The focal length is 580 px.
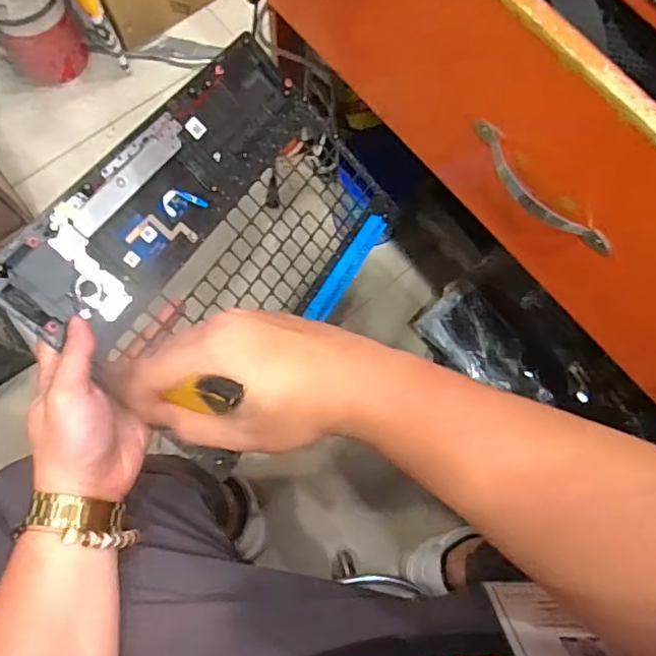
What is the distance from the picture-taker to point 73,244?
0.444 metres

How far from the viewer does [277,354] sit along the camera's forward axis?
328 mm

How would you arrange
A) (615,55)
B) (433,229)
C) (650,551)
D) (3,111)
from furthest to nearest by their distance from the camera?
(3,111)
(433,229)
(615,55)
(650,551)

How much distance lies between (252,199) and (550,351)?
0.555 metres

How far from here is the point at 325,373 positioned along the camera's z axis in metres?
0.326

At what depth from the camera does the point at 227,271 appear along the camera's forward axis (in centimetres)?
52.1

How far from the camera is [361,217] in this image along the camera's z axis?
0.627m

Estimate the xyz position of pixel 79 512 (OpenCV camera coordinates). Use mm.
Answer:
(-166, 123, 392)

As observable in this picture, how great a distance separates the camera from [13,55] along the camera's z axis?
1.118 m

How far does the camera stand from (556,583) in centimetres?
29.2

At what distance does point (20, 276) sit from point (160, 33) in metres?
1.049

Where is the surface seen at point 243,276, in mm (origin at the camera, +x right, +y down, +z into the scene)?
(-77, -48, 531)

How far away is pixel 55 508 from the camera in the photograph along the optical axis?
39.7 centimetres

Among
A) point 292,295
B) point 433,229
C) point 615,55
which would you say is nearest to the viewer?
point 615,55

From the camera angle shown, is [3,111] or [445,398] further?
[3,111]

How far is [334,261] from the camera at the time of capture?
0.596 m

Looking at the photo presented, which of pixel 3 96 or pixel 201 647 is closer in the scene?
pixel 201 647

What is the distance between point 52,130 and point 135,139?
88.4 centimetres

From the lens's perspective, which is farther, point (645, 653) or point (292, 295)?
point (292, 295)

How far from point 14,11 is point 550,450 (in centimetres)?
114.7

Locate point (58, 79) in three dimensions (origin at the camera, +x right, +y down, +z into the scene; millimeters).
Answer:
(-559, -515, 1189)

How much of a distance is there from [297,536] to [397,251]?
1.748 feet

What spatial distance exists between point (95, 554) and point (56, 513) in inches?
1.54
